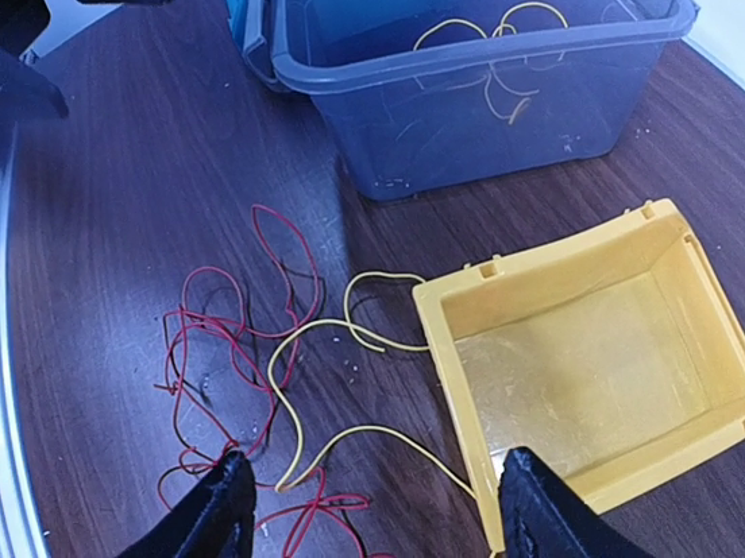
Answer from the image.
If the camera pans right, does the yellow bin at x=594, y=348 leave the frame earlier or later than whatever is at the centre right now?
Later.
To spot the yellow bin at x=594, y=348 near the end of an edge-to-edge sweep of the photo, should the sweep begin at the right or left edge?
Left.
